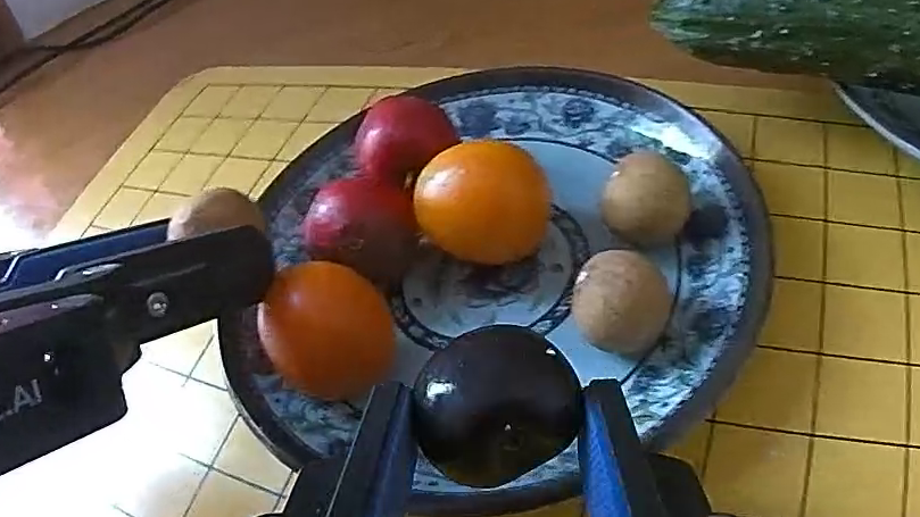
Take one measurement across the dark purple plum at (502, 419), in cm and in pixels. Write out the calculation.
Physical span ≈ 2.6 cm
Endpoints: (455, 338), (531, 470)
Span in pixels = √((531 − 455)² + (470 − 338)²) = 152 px
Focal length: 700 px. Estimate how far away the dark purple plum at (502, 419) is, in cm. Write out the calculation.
Depth = focal length × physical span / span in pixels = 700 × 2.6 / 152 = 12.0 cm
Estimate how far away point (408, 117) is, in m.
0.193
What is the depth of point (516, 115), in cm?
22.7
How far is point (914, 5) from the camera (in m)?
0.157
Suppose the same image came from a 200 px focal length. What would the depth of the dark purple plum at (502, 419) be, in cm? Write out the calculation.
Depth = focal length × physical span / span in pixels = 200 × 2.6 / 152 = 3.4 cm
